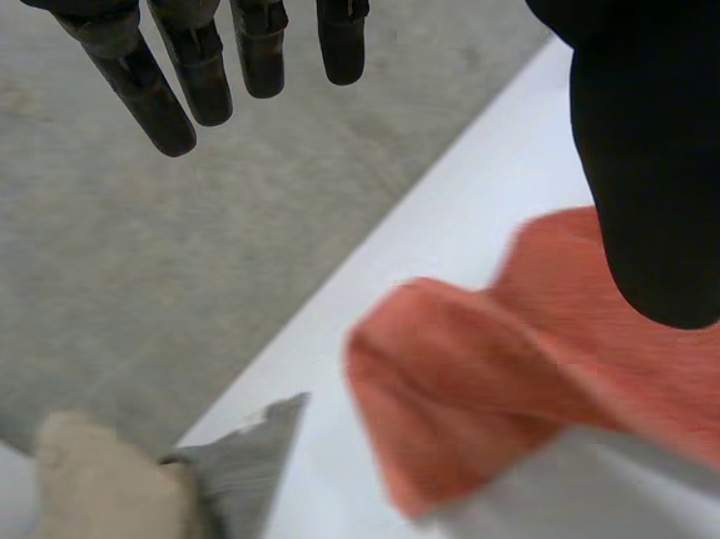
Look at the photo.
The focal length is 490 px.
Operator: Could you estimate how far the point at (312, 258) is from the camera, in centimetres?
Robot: 67.8
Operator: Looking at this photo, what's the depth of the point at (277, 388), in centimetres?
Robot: 55.1
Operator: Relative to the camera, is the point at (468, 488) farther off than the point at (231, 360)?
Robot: No
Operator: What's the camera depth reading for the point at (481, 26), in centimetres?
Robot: 69.5
